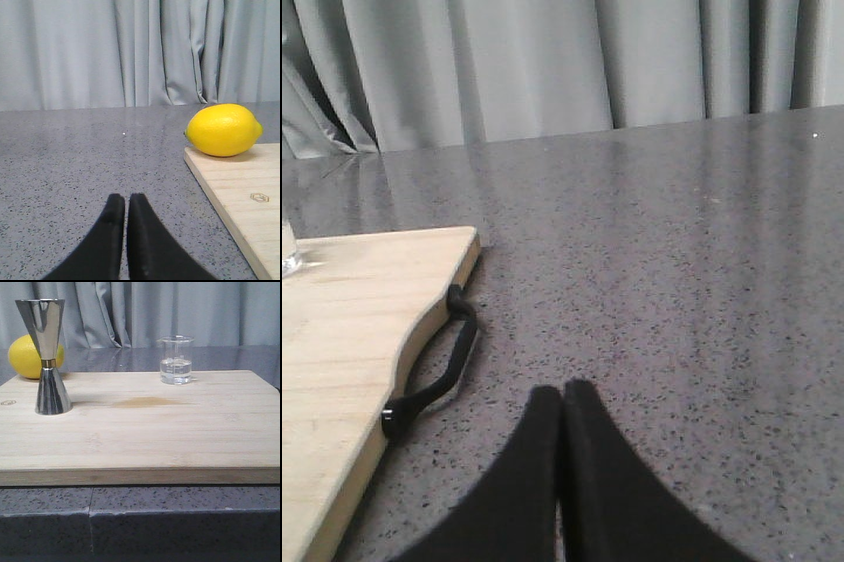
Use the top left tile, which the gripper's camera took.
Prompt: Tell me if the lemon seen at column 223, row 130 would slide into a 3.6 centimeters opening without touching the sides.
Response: no

